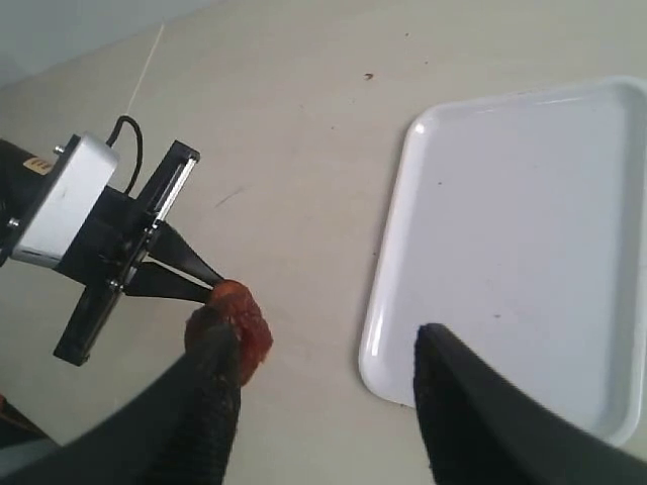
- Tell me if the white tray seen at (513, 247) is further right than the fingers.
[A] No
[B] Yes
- [B] Yes
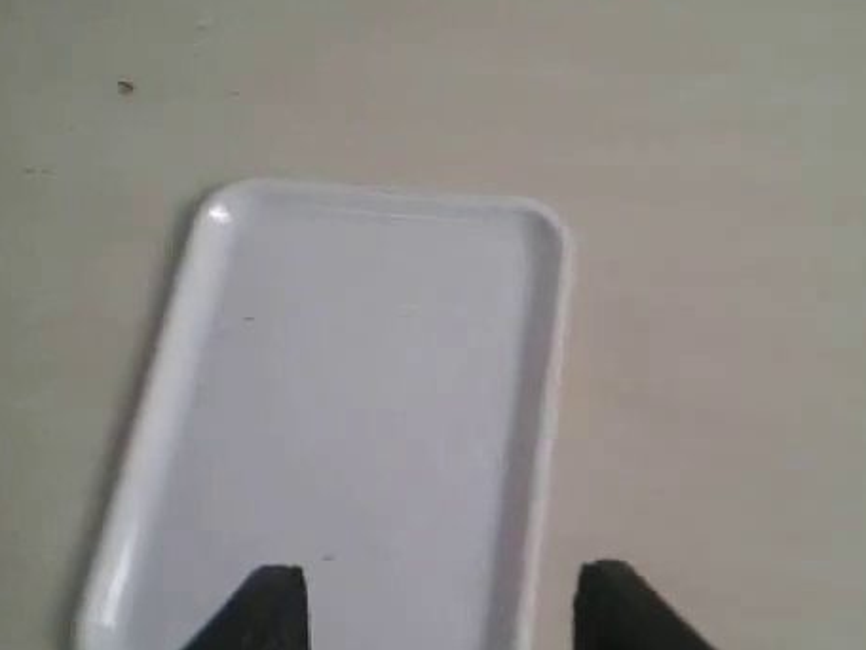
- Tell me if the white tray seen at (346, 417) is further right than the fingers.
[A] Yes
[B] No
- [B] No
